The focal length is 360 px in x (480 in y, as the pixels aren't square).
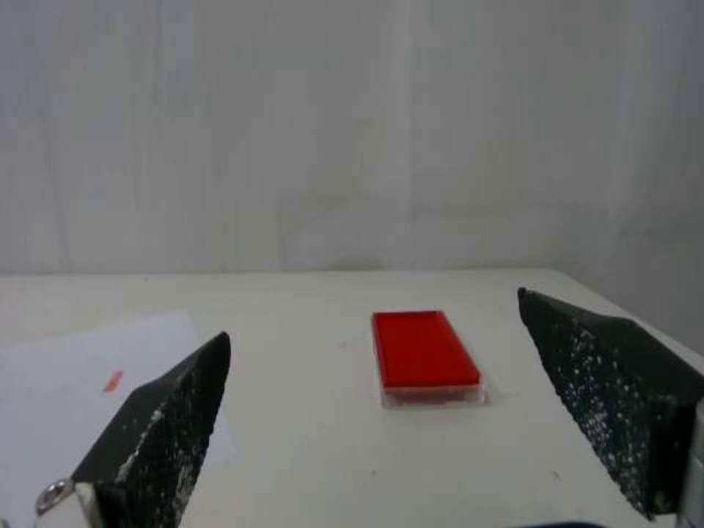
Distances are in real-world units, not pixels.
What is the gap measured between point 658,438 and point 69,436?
351mm

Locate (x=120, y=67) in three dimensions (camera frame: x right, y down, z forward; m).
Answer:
(-0.357, -0.230, 0.542)

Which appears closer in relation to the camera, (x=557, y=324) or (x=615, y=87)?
(x=557, y=324)

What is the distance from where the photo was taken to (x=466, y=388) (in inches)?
12.18

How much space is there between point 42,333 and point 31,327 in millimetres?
31

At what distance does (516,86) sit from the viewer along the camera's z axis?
557mm

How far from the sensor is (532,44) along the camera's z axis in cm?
54.5

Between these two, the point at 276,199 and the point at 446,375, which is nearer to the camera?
the point at 446,375

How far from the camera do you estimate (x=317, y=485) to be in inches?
9.23

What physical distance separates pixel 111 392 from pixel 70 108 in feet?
1.392

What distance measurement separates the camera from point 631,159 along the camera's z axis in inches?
22.85

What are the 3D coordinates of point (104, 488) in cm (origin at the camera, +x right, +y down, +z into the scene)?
(-4.7, 3.2, 6.7)

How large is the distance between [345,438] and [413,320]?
0.167 m

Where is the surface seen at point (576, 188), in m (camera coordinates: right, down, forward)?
(0.374, -0.098, 0.590)

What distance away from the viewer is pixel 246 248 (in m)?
0.600

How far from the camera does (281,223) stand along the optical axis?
23.36 inches

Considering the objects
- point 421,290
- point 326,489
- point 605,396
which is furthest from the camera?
point 421,290

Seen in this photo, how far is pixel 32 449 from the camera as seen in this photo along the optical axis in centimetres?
25.9

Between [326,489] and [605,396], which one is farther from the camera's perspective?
[326,489]

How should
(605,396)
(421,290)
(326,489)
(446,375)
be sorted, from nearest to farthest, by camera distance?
(605,396) < (326,489) < (446,375) < (421,290)

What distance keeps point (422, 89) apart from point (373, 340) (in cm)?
33.1

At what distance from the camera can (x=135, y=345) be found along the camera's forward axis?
39.1cm

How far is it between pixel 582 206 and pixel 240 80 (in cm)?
58.1
